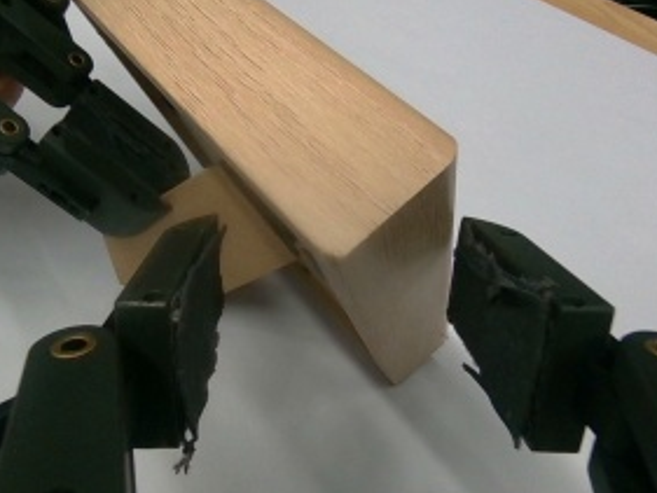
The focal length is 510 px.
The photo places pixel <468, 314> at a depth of 9.8 cm.
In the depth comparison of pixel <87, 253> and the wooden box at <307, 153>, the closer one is the wooden box at <307, 153>.
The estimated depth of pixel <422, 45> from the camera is 32.3 cm.
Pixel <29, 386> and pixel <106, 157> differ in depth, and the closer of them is pixel <29, 386>.
